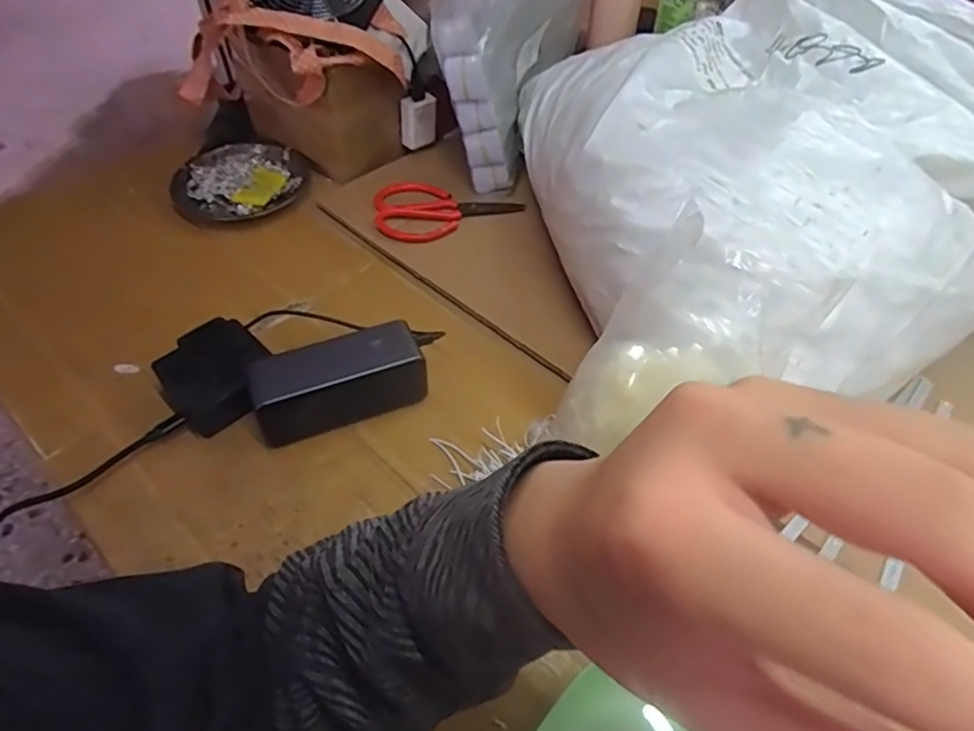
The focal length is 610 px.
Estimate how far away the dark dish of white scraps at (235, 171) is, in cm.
69.1
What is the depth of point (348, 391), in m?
0.453
